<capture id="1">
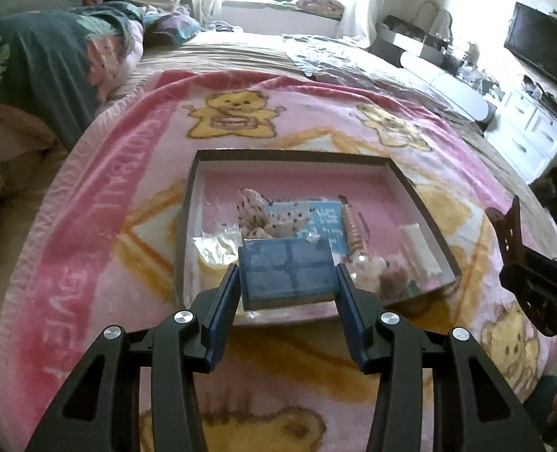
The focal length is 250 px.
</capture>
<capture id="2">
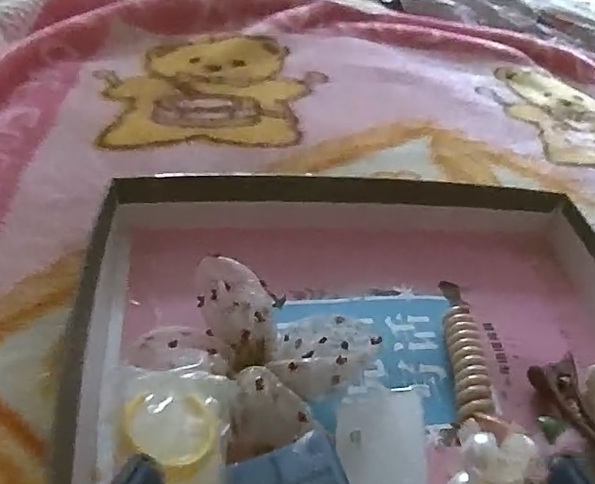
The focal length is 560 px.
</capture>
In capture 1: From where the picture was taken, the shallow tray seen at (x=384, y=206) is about 0.338m away.
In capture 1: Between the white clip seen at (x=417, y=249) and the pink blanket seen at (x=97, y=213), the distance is 0.398m.
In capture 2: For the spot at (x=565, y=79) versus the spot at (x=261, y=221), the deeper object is the spot at (x=565, y=79).
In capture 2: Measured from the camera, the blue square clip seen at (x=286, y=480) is 0.192m away.
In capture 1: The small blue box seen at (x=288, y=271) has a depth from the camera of 0.106m.
